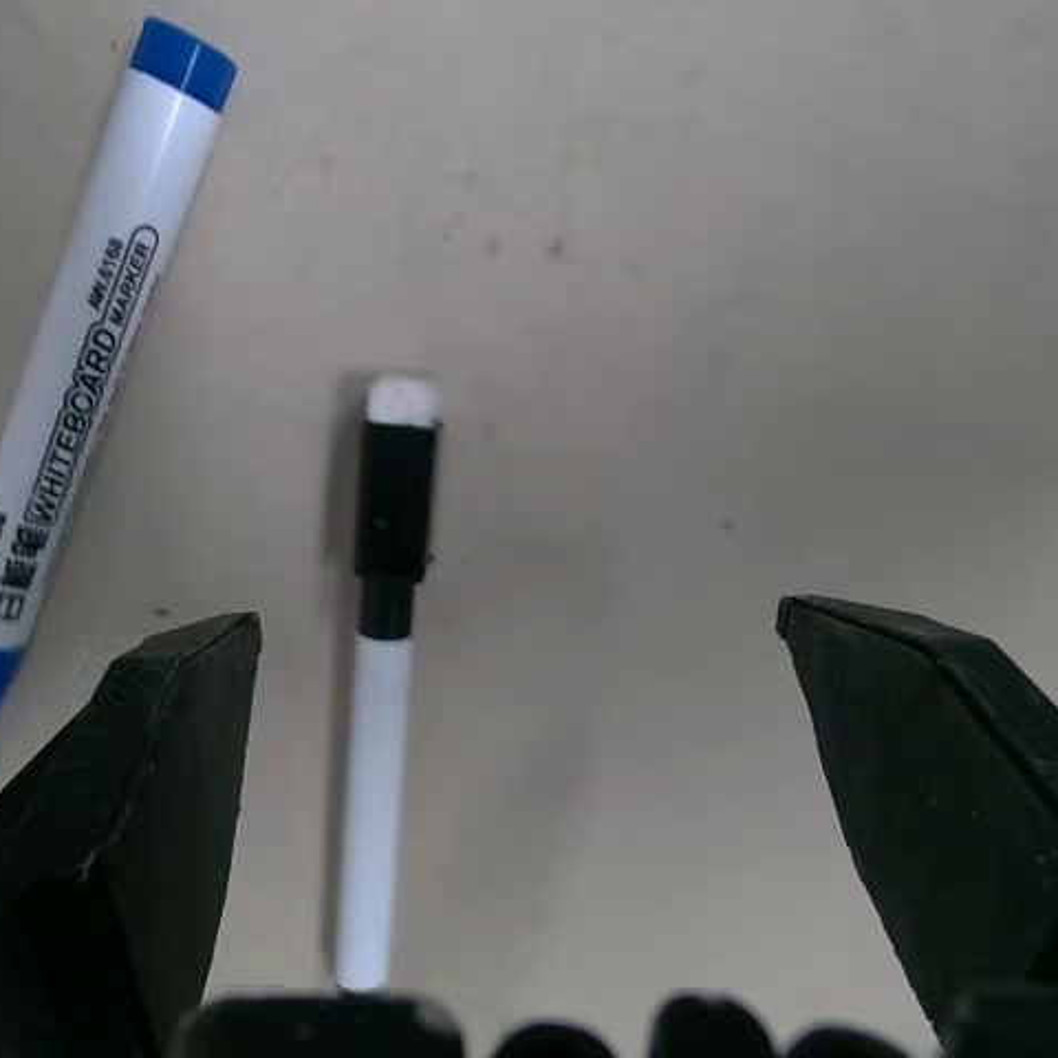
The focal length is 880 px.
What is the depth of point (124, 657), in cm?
8.1
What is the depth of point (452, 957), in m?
0.158
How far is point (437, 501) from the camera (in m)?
0.133
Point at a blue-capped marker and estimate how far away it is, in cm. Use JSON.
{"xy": [157, 133], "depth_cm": 11.4}
